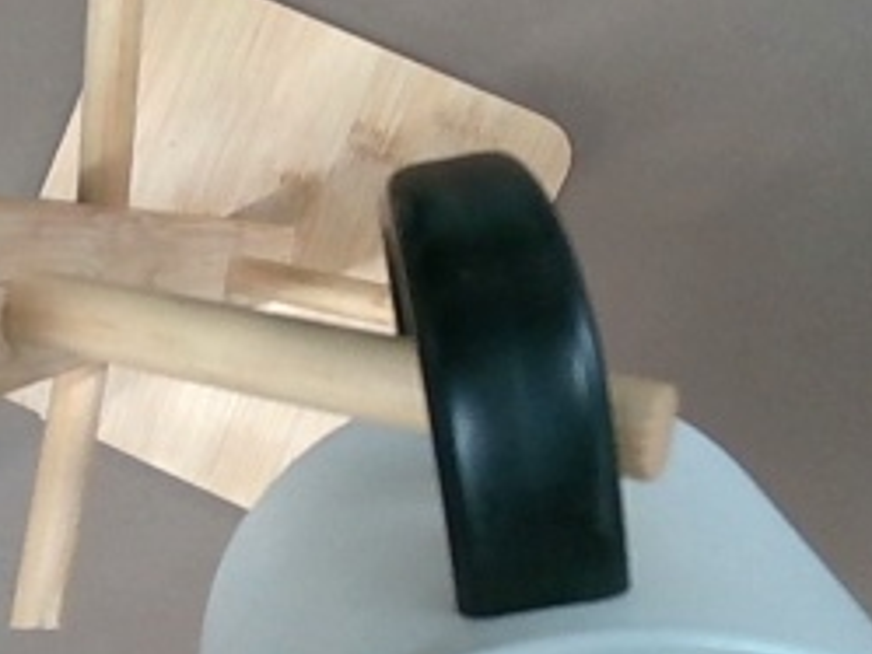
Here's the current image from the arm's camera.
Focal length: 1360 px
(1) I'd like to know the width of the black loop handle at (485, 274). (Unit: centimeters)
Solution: Approximately 1.5 cm
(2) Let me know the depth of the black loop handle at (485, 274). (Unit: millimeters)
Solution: Approximately 124 mm
